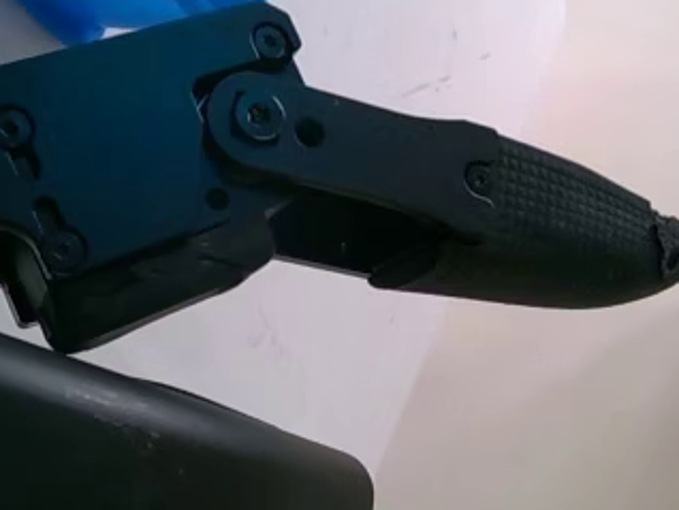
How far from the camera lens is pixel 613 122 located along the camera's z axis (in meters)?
1.249

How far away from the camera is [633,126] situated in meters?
1.234

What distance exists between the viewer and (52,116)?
79 mm

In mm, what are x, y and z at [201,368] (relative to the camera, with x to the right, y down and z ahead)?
(-65, 53, 395)

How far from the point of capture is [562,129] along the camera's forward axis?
1260 mm

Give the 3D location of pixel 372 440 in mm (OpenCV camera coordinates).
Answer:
(23, 131, 594)

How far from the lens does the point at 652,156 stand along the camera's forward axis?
46.86 inches

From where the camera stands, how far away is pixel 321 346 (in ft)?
1.641

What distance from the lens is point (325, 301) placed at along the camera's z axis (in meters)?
0.497

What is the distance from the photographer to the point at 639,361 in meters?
0.973

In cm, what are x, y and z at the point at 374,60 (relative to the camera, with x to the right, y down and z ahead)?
(2.1, -11.7, 50.8)

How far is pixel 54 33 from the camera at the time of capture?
0.285 m
